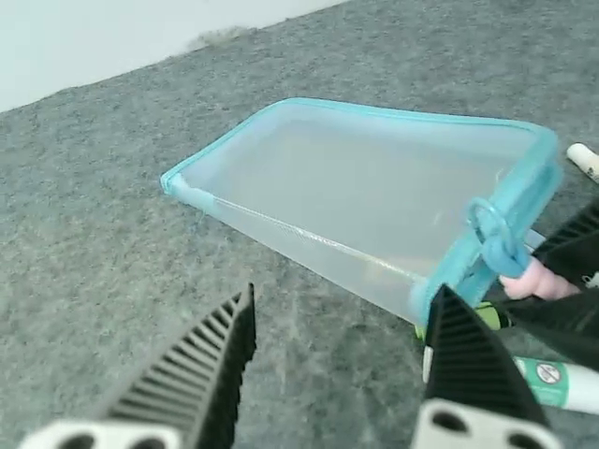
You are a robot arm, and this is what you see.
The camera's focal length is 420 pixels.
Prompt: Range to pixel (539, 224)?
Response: Around 0.243 m

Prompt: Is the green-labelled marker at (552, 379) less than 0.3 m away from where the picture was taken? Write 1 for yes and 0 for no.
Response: 1

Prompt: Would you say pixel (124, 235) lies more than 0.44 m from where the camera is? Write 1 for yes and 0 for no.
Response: 0

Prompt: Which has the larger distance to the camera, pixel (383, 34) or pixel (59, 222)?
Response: Pixel (383, 34)

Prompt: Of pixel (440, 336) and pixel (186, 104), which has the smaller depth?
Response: Pixel (440, 336)

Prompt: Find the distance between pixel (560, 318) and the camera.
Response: Around 0.129 m

